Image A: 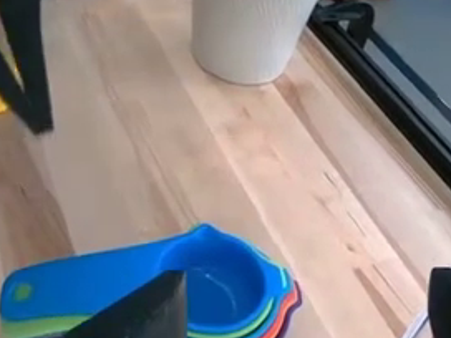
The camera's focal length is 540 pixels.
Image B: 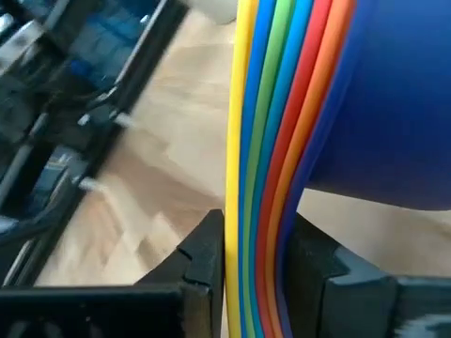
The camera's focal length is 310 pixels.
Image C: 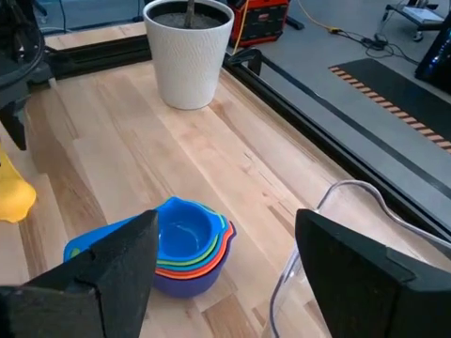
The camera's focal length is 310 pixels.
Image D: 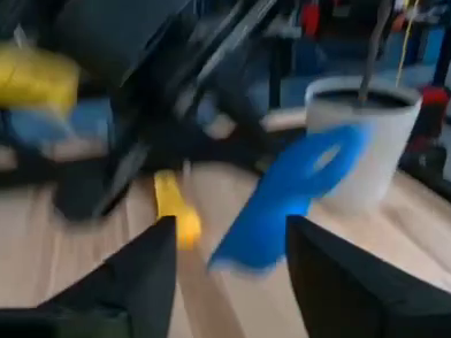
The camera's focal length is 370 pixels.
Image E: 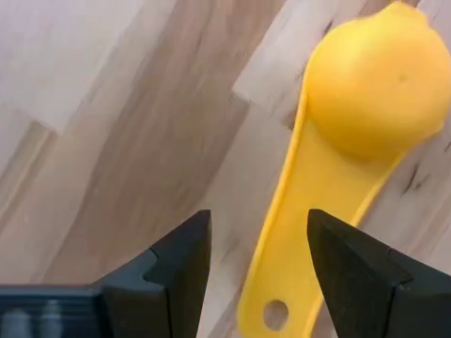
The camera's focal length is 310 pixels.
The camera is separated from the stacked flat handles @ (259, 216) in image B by 0.078 m.
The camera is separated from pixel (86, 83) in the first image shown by 0.481 m.
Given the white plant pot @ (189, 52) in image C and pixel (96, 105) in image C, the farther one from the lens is pixel (96, 105) in image C.
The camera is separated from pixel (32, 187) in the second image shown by 0.743 m.
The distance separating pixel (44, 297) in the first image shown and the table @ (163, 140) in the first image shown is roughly 0.206 m.
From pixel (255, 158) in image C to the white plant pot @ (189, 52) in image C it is 0.175 m.
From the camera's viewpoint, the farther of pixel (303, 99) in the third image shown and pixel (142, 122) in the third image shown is pixel (303, 99) in the third image shown.
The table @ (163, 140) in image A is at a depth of 0.447 m.
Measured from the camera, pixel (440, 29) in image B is 0.065 m away.
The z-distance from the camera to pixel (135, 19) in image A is 0.568 m.
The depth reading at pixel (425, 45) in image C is 3.009 m.
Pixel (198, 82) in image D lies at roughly 0.192 m from the camera.
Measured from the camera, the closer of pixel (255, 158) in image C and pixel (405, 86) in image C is pixel (255, 158) in image C.
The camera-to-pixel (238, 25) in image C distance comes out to 2.399 m.
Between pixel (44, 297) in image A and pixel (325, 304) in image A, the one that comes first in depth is pixel (44, 297) in image A.
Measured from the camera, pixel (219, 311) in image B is 0.076 m away.
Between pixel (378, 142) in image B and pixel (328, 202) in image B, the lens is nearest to pixel (378, 142) in image B.
